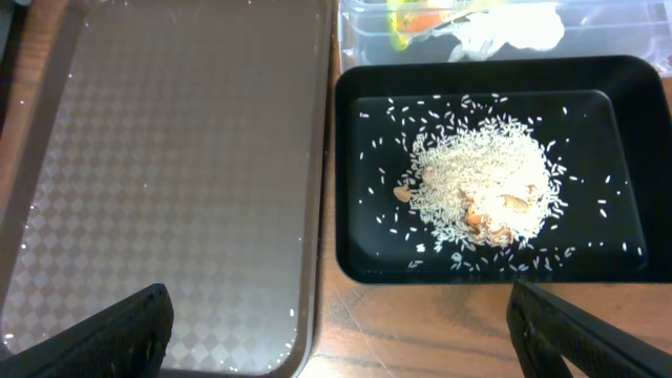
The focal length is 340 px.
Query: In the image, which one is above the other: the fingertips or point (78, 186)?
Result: point (78, 186)
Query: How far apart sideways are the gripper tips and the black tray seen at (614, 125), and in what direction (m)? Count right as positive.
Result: 0.260
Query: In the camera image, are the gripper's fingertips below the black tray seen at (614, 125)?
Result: yes
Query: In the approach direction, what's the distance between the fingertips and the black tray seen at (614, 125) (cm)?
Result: 23.9
